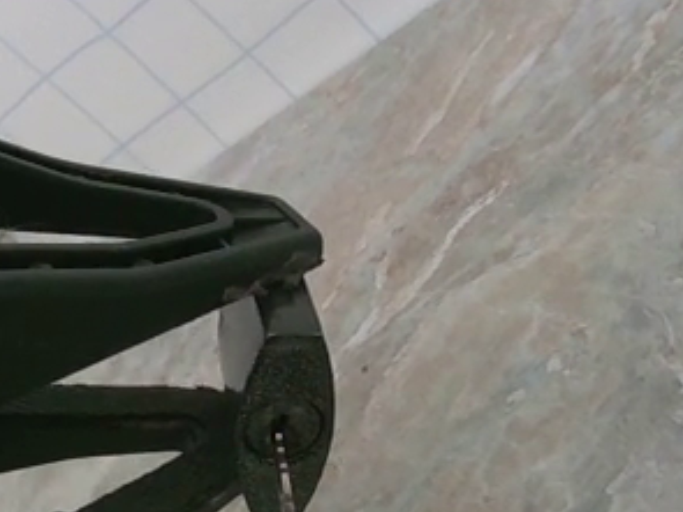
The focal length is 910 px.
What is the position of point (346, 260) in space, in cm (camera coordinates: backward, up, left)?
(-42.3, -0.2, -0.2)

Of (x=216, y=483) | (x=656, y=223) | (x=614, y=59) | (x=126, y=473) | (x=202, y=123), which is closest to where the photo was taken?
(x=216, y=483)

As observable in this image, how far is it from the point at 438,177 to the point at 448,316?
0.089 m

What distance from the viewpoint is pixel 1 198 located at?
120mm

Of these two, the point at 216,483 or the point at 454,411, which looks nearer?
the point at 216,483

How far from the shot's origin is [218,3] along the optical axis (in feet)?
2.005

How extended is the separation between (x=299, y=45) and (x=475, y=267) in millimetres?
323

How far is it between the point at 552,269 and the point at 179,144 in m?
0.446

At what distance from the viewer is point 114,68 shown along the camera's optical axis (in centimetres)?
66.4

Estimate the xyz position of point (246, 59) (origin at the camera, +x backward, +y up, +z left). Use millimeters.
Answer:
(-640, 137, 67)

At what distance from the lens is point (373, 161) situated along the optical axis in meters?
0.468

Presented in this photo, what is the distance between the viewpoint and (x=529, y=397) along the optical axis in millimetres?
286

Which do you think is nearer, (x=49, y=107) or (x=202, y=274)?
(x=202, y=274)

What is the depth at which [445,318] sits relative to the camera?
1.121ft

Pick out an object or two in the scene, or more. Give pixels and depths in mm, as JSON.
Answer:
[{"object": "keyhole", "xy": [278, 425], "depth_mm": 120}]

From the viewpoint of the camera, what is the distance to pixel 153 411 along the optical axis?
14.4cm

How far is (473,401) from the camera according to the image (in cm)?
30.2
